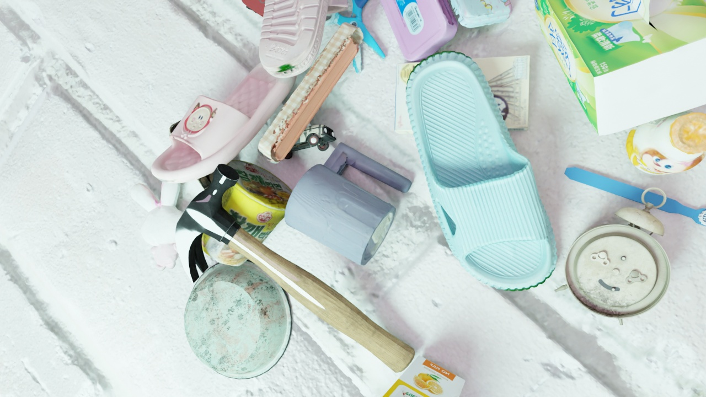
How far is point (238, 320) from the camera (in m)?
0.635
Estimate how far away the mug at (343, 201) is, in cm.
59.7
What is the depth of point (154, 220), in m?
0.674
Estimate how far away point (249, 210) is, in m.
0.578
